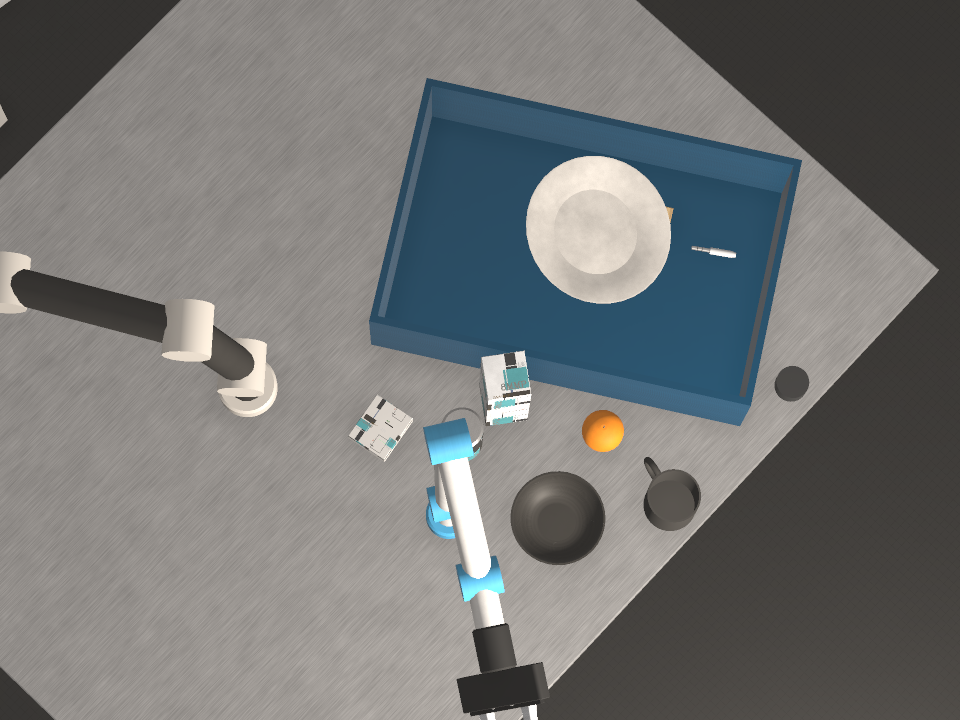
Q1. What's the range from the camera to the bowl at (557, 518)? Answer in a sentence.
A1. The scene depth at the bowl at (557, 518) is 4.8 meters.

